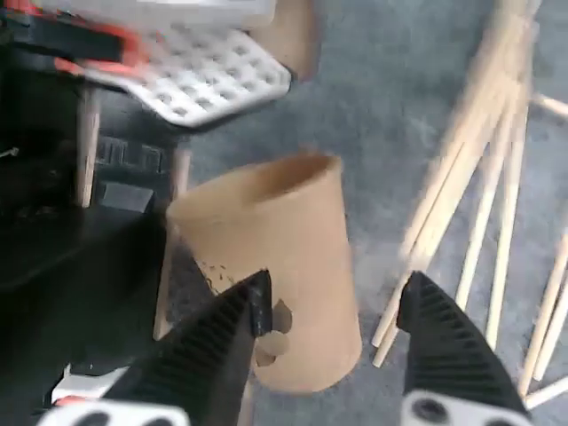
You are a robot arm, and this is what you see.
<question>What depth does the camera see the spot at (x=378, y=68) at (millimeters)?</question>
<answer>203 mm.</answer>
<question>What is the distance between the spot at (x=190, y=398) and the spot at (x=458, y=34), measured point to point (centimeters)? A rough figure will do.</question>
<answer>21 cm.</answer>
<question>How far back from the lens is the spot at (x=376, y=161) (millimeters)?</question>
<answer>212 mm.</answer>
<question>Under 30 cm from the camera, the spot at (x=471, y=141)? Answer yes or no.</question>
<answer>Yes.</answer>
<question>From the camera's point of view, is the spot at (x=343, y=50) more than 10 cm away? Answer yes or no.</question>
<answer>Yes.</answer>
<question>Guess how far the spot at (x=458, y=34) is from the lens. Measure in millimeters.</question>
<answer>204 mm.</answer>
